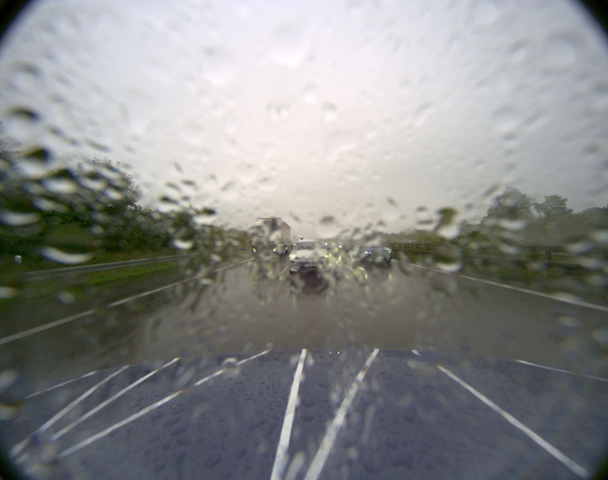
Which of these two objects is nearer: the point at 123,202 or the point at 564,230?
the point at 123,202

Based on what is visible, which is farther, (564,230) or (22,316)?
(564,230)

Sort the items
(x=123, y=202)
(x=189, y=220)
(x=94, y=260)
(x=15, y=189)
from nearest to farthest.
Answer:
1. (x=15, y=189)
2. (x=94, y=260)
3. (x=123, y=202)
4. (x=189, y=220)

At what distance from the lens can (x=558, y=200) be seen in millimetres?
52085

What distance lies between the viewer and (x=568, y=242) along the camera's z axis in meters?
25.4

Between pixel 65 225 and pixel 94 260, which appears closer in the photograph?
pixel 65 225

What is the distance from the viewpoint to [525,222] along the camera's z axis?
124ft

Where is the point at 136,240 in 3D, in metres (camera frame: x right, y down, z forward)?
(-12.43, -0.15, 15.72)

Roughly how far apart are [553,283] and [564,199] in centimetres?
7422

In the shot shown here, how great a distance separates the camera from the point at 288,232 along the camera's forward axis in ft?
97.4

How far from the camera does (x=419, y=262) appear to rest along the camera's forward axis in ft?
42.8

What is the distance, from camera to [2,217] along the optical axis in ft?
29.6

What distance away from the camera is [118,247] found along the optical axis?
1473 centimetres

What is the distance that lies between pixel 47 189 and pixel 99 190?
3.82 meters

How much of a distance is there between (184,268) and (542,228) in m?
47.7

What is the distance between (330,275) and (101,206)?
50.2 ft

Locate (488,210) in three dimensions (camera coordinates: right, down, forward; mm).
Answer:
(51304, -8911, 59580)

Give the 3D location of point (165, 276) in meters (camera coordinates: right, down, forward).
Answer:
(-9.01, 2.21, 13.77)

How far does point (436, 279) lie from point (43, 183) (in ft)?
70.1

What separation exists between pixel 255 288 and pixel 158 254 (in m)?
14.9

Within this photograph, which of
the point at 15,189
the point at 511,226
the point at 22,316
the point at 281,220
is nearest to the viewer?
the point at 22,316

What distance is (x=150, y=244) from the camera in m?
17.6

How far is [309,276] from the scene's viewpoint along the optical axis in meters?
9.48
